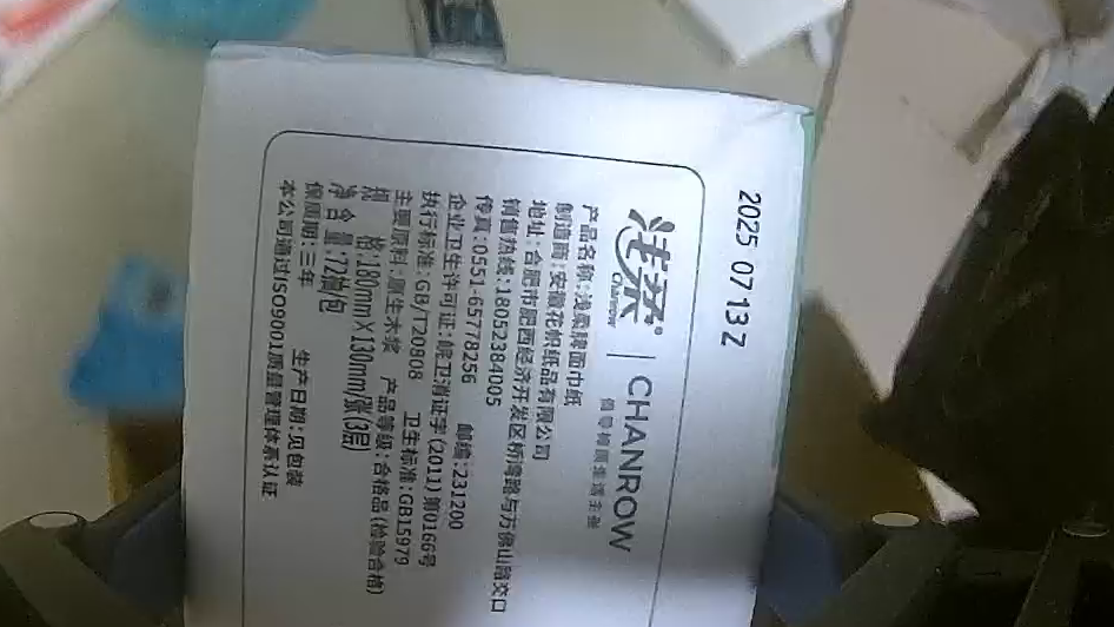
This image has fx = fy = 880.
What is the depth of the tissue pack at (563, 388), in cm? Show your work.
Real size ≈ 7.8 cm
Opposite edges: (189, 377), (783, 396)
Size in the image = √((783 - 189)² + (396 - 377)²) = 594 px
Distance = focal length × real size / size in the image = 880 × 7.8 / 594 = 11.6 cm
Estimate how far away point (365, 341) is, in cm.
10.9
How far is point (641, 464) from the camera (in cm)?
11.0
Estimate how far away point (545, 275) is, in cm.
10.9
